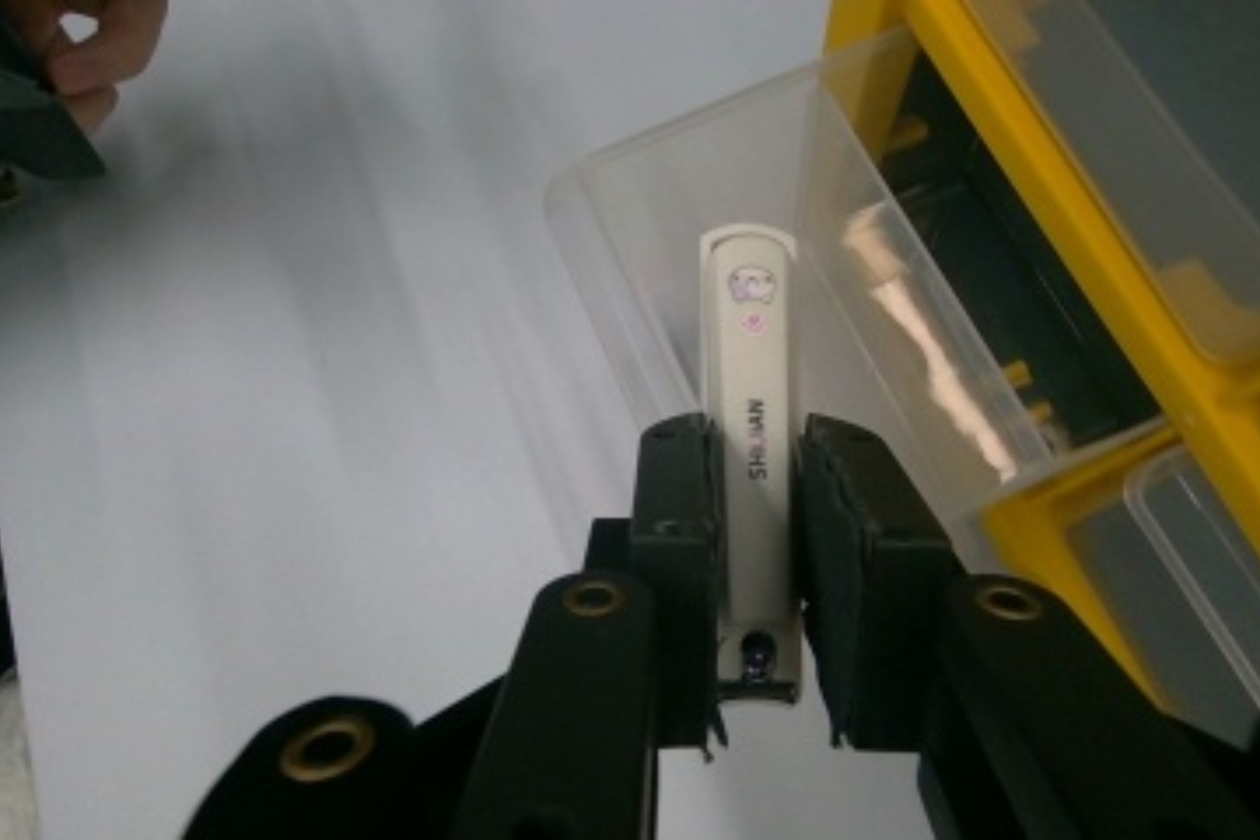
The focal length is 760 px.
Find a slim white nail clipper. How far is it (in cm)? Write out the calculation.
Pixel: (747, 253)
Edge pixels: (746, 225), (754, 697)
Apparent size = √((754 − 746)² + (697 − 225)²) = 472 px
Physical size ≈ 5.7 cm
Distance from the camera = focal length × physical size ÷ apparent size = 760 × 5.7 ÷ 472 = 9.2 cm
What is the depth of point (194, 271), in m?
0.305
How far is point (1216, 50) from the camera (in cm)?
12.9
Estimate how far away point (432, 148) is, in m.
0.318
